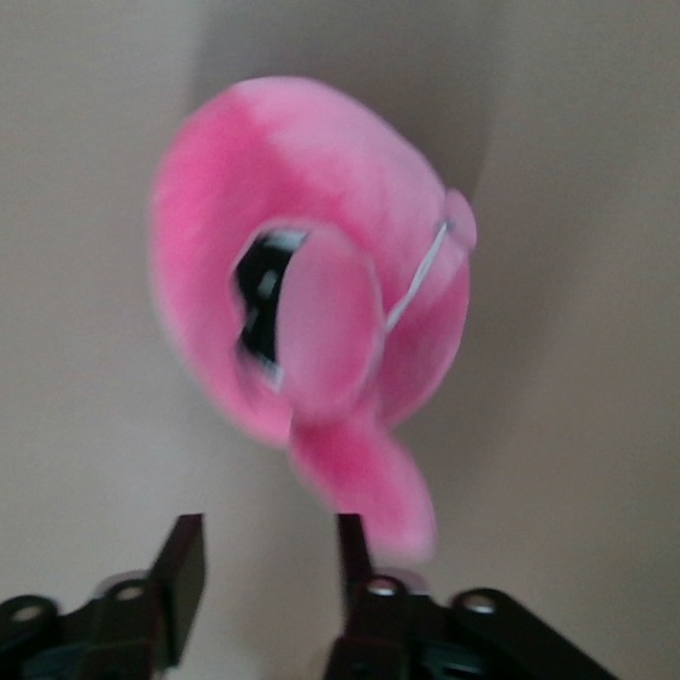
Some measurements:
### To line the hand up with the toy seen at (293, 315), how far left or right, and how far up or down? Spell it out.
One centimetre to the right, then six centimetres up

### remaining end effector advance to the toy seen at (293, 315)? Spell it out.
Nine centimetres

